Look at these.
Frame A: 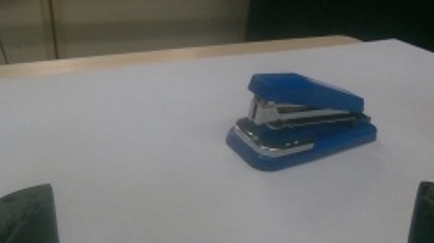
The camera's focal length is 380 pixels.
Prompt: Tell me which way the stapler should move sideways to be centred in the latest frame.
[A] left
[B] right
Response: A

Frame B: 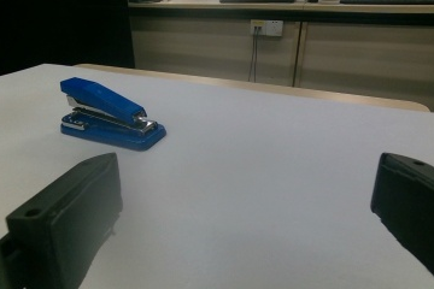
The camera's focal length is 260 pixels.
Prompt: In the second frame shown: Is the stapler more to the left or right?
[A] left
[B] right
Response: A

